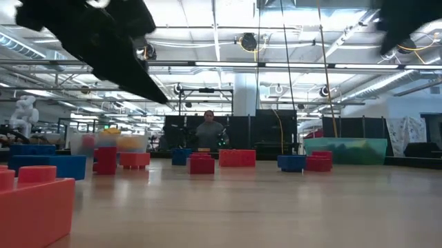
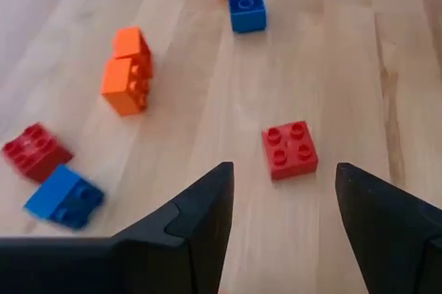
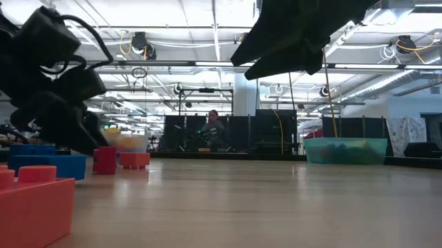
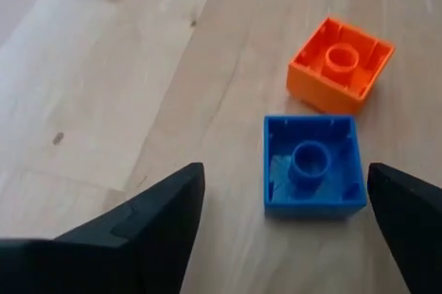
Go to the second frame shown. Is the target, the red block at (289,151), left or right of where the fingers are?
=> Right
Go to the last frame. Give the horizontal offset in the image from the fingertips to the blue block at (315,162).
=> Right by 1.1 cm
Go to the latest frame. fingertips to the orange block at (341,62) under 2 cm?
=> No
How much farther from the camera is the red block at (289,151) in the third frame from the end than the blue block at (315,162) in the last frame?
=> 9.6 cm
